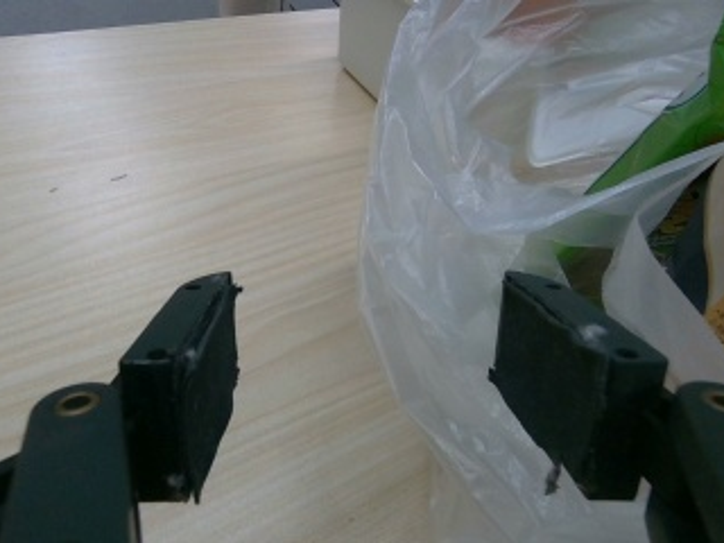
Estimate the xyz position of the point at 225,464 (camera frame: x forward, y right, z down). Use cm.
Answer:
(16.6, -4.7, 6.7)

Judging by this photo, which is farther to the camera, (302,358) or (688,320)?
(302,358)

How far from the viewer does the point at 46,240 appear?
0.220m

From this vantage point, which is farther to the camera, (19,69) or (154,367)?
(19,69)

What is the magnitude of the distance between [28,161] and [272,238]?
14.5 centimetres

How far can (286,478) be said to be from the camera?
167 millimetres

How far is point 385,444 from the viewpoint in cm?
18.2

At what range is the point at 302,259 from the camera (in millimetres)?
240

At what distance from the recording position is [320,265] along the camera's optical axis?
23.9 cm

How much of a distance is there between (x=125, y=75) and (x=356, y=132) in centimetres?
16.9

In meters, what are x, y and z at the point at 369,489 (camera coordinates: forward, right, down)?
(0.170, 0.003, 0.075)

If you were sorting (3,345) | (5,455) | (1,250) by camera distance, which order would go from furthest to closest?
(1,250) > (3,345) > (5,455)

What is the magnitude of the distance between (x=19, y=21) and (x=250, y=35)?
6.102 ft

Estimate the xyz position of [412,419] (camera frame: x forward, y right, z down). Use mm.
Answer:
(188, 19, 56)

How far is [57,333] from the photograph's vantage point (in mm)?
188

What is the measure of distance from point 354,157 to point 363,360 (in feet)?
0.490

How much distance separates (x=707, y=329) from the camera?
104 mm

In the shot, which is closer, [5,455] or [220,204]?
[5,455]

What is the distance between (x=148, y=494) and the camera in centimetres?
6.9

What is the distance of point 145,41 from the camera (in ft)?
1.228

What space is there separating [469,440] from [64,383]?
149 millimetres

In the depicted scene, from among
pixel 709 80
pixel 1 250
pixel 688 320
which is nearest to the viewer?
pixel 688 320

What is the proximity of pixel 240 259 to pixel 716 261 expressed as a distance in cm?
18.0
